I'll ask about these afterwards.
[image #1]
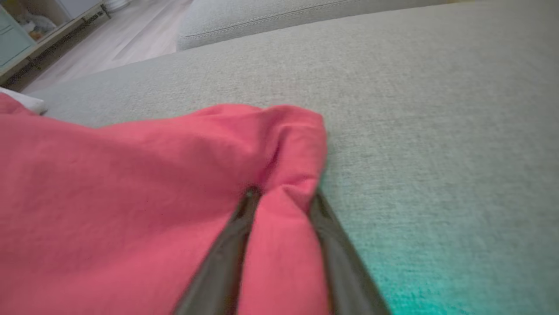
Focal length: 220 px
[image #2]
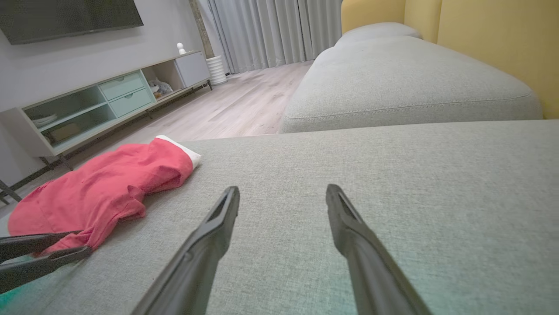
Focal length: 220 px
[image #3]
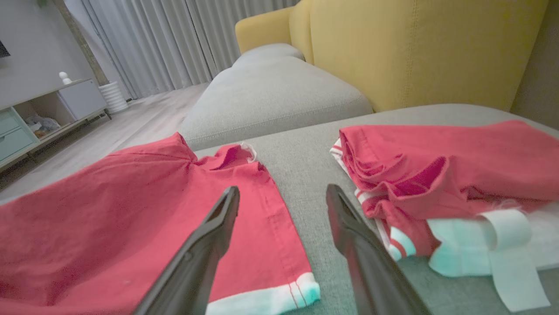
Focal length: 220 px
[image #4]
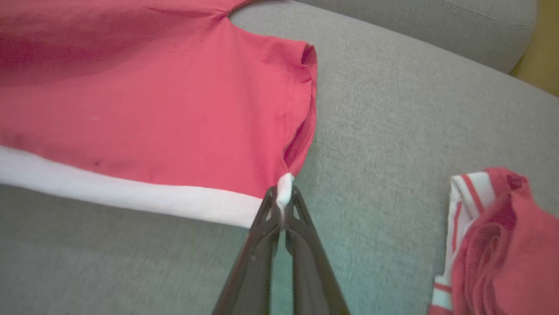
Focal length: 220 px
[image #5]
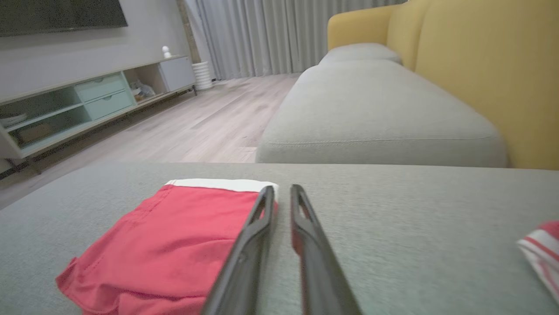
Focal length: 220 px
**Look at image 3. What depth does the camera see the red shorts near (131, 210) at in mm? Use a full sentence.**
The camera sees the red shorts near (131, 210) at a depth of 191 millimeters.

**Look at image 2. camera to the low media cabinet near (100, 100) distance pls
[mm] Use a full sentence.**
The low media cabinet near (100, 100) sits 1720 millimeters from the camera.

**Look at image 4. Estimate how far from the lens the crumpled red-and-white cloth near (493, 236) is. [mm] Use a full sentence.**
In camera coordinates, the crumpled red-and-white cloth near (493, 236) has a depth of 110 millimeters.

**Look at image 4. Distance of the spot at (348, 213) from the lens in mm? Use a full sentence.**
Measured from the camera, the spot at (348, 213) is 141 millimeters away.

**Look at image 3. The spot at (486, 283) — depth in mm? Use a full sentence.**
In camera coordinates, the spot at (486, 283) has a depth of 122 millimeters.

